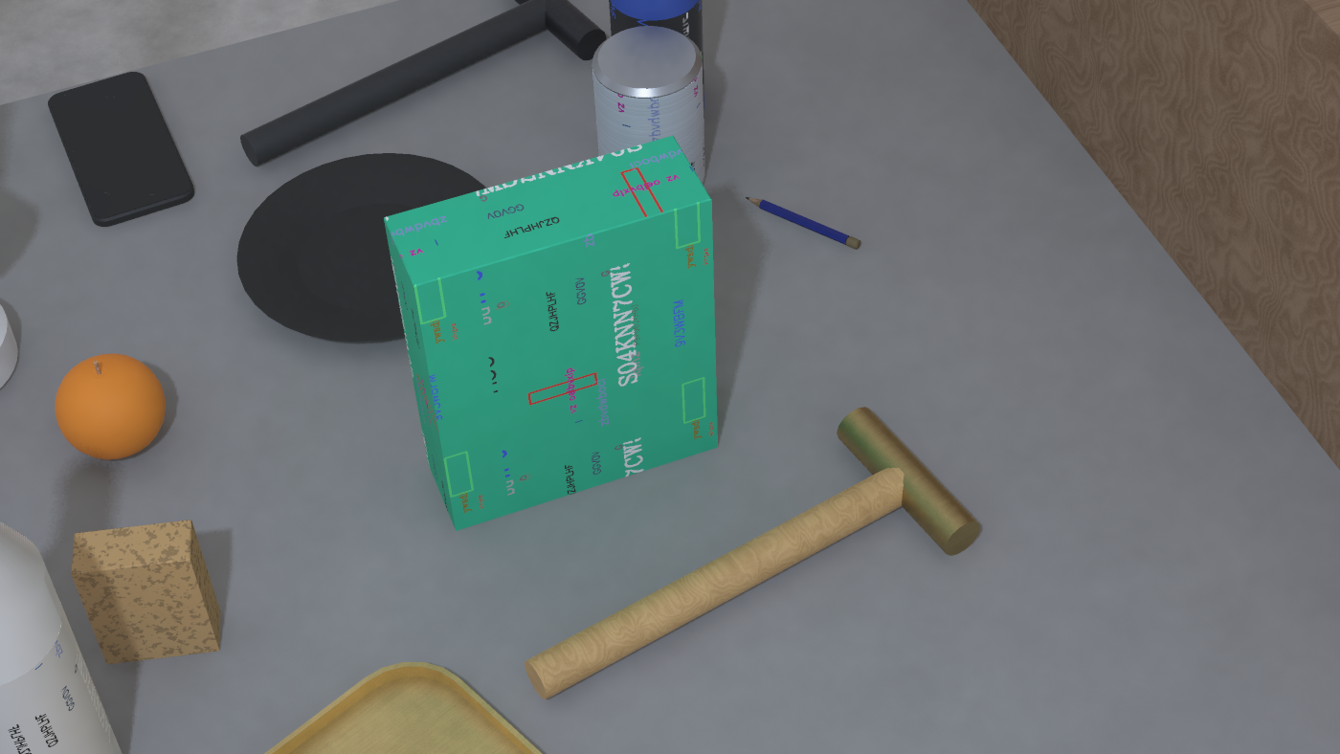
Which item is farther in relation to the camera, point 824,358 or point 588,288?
point 824,358

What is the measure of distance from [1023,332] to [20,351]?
66.5 centimetres

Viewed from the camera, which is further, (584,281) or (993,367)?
(993,367)

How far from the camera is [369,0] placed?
3015mm

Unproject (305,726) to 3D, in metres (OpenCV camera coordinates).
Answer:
(-0.205, 0.197, 1.210)

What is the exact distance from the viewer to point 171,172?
1.534 m

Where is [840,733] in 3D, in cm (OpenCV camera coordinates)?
(9.6, 20.1, 121.2)

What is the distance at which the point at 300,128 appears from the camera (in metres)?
1.543

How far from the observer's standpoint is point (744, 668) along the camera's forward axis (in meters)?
1.243

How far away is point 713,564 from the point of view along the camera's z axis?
1264mm

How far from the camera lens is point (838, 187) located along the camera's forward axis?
151.4cm

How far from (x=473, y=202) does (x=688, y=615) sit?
270mm

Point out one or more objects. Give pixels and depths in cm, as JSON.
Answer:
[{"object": "box", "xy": [146, 591], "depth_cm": 121.3}, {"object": "plate", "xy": [339, 243], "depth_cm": 148.6}]

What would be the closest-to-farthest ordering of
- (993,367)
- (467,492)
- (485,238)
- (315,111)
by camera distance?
1. (485,238)
2. (467,492)
3. (993,367)
4. (315,111)

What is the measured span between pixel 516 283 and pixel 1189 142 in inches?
18.67

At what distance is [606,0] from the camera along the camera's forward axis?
1.664 m

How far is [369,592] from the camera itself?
1.288m

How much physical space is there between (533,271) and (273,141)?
1.384 feet
